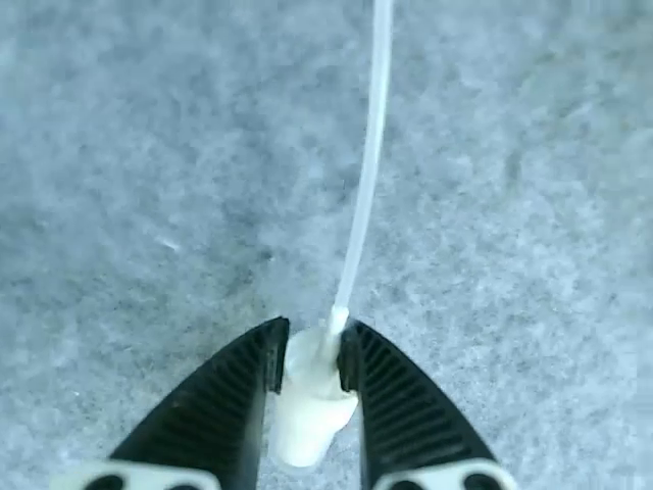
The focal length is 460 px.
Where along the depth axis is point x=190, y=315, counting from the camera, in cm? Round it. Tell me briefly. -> Point x=190, y=315 has a depth from the camera of 14 cm.
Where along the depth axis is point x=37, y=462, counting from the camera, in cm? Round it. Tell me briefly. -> Point x=37, y=462 has a depth from the camera of 15 cm.
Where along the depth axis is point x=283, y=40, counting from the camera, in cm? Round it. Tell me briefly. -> Point x=283, y=40 has a depth from the camera of 12 cm.
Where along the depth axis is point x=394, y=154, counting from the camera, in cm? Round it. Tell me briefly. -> Point x=394, y=154 has a depth from the camera of 14 cm.
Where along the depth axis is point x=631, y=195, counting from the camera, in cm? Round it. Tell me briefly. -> Point x=631, y=195 has a depth from the camera of 15 cm.
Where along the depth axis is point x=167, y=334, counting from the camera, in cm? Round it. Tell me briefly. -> Point x=167, y=334 has a depth from the camera of 14 cm.
